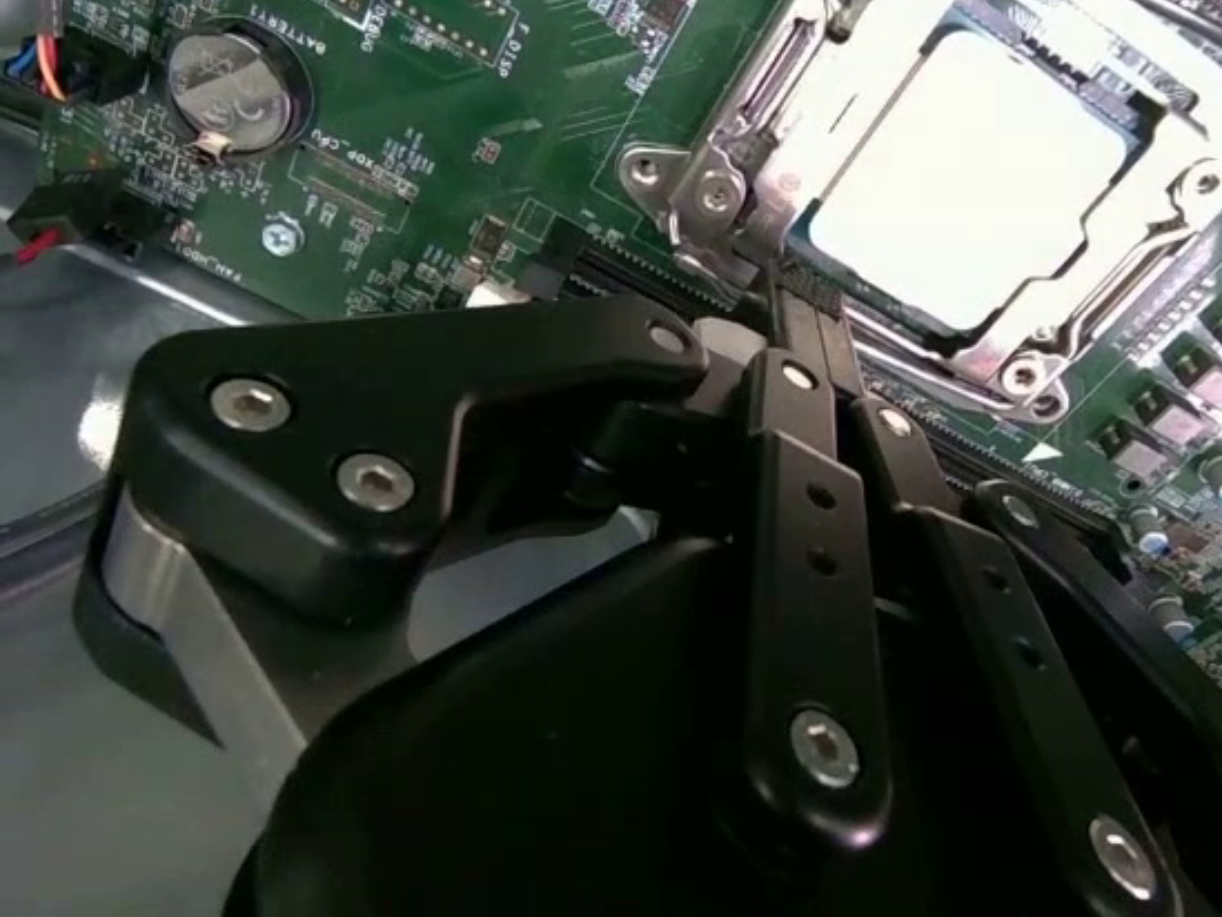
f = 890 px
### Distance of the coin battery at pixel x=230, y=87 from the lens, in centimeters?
about 14.4 centimeters

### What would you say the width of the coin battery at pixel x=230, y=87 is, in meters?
about 0.023 meters

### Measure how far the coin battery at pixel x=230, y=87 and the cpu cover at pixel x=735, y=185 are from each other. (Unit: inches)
about 3.3 inches

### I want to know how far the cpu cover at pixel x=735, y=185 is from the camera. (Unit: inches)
about 5.9 inches

